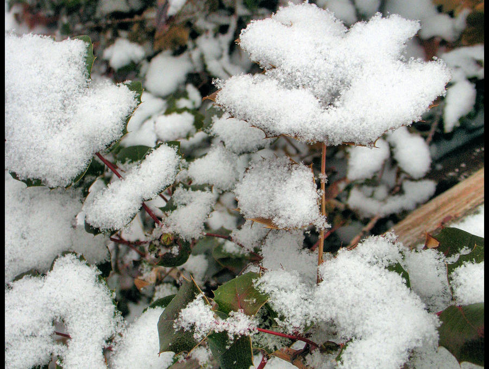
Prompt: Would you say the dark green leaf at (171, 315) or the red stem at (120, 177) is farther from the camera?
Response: the red stem

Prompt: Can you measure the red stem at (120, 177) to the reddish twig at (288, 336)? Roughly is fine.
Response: about 0.12 m

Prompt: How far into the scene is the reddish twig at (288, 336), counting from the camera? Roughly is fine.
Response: about 0.18 m

